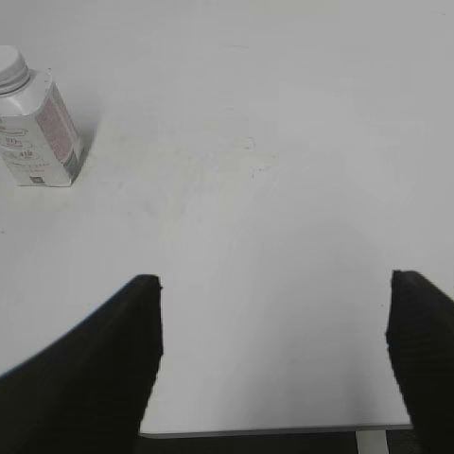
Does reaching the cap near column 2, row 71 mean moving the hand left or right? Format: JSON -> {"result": "left"}
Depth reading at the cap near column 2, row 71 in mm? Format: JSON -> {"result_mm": 356}
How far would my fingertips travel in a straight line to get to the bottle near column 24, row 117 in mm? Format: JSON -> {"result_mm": 343}
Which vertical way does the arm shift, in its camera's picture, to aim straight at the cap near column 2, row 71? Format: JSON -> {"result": "up"}
